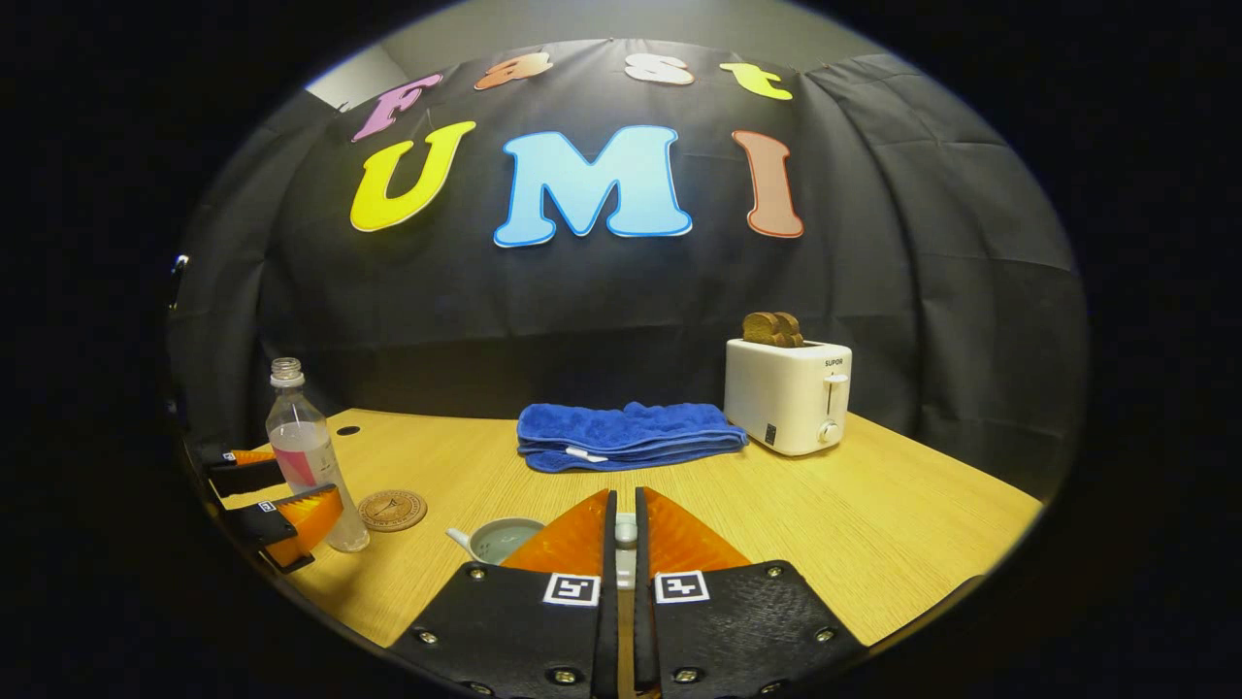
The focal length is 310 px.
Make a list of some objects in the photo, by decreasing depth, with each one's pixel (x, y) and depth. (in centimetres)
blue letter M: [636, 161]; 52.5 cm
blue towel: [552, 438]; 42.6 cm
white toaster: [794, 401]; 35.6 cm
round wooden coaster: [385, 511]; 22.4 cm

